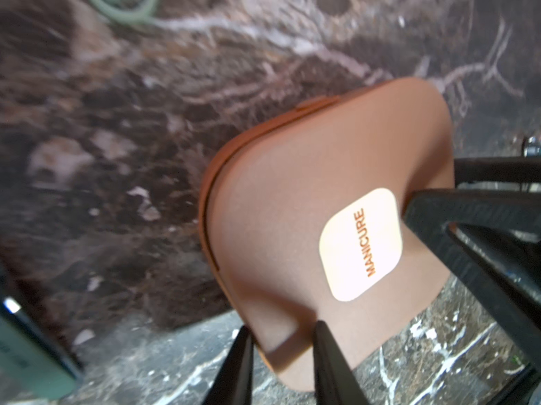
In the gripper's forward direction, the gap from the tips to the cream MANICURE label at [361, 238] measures 14 millimetres.
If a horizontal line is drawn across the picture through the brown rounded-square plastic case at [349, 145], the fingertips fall below it.
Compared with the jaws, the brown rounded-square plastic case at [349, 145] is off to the right.
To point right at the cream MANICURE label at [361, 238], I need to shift 31 millimetres to the right and 34 millimetres up.
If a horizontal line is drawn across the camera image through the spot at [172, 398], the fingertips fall above it.
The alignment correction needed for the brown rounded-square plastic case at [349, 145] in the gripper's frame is 23 millimetres to the right and 68 millimetres up.
